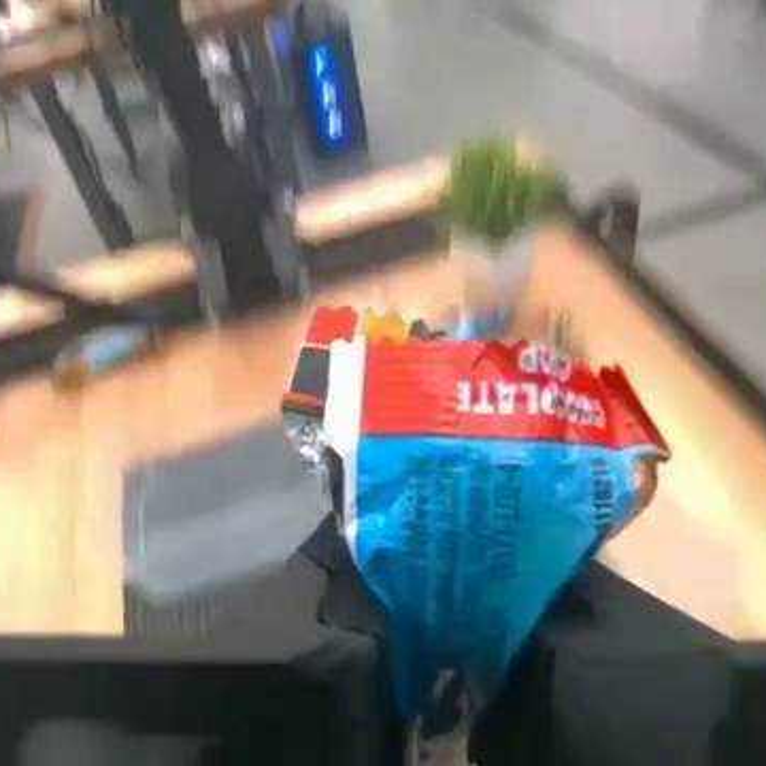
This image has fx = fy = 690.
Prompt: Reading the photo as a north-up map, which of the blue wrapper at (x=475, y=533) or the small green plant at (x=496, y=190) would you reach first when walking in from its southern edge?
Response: the blue wrapper

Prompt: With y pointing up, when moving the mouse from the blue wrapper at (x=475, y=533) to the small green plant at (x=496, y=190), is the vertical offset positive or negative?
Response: positive

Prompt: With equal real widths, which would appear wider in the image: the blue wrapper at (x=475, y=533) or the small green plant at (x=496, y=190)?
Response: the blue wrapper

